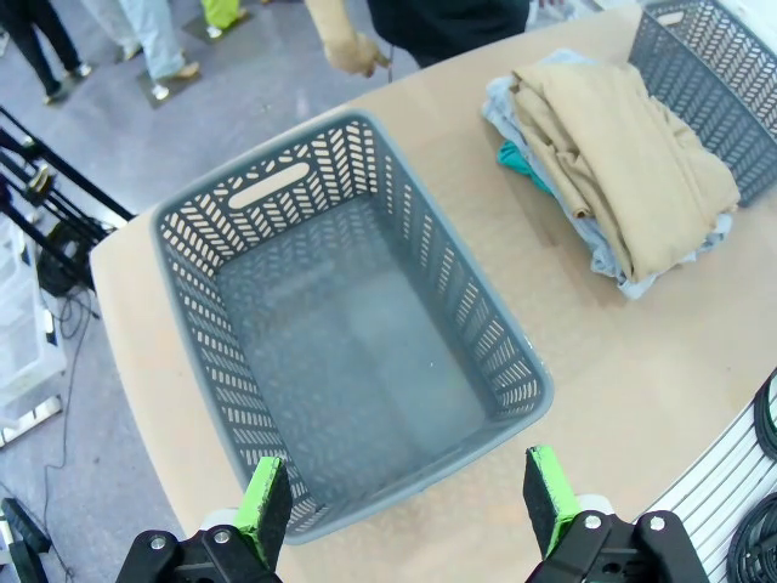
> Give me the width of the plastic box at x=357, y=352, please.
Options: 114 mm | 221 mm
221 mm
